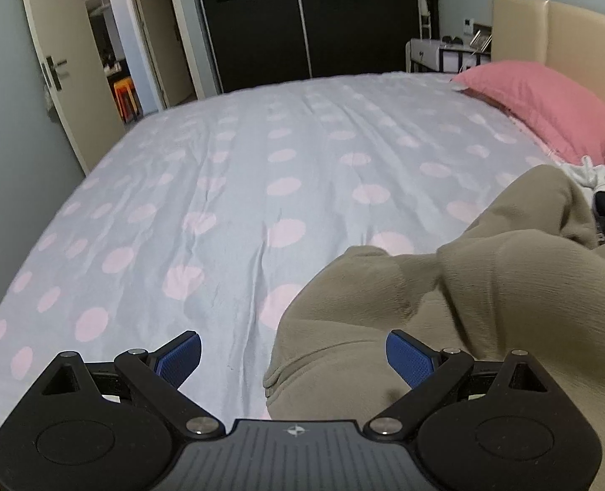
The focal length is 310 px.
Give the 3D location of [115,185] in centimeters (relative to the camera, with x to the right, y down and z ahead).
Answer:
(-54.6, -18.1, 77.6)

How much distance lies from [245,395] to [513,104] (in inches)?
44.83

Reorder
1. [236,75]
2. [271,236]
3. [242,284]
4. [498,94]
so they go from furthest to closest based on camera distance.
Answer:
[236,75] > [498,94] > [271,236] > [242,284]

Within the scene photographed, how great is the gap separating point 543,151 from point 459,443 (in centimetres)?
96.4

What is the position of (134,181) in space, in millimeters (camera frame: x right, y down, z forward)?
(-474, -187, 771)

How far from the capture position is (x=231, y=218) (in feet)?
1.829

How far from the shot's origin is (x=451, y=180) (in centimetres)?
58.2

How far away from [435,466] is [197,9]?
255.3 centimetres

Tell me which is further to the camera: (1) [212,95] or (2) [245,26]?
(1) [212,95]

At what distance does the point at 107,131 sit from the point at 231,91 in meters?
1.050

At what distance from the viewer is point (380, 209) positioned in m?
0.527

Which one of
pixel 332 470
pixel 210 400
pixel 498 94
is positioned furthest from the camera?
pixel 498 94

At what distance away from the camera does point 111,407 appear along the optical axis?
55mm

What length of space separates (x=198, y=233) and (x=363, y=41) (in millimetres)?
2195

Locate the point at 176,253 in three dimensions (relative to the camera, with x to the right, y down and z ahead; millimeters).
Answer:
(-217, 13, 502)

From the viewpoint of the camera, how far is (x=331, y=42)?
1.970m

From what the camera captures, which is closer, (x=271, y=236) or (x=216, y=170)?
(x=271, y=236)

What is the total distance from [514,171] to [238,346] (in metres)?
0.696

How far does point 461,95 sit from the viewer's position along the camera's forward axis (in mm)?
1027

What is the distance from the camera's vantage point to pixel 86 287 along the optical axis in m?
0.466

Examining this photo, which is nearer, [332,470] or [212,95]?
[332,470]

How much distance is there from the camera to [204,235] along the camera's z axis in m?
0.530

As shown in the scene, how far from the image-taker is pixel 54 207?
56.21 inches
